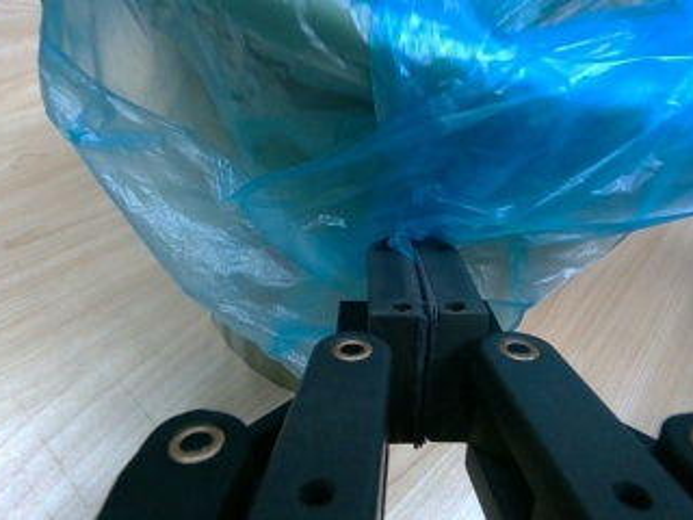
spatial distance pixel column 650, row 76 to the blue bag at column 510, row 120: 28mm
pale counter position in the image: column 35, row 282
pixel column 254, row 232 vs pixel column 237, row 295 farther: pixel column 237, row 295
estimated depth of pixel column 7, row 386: 217mm
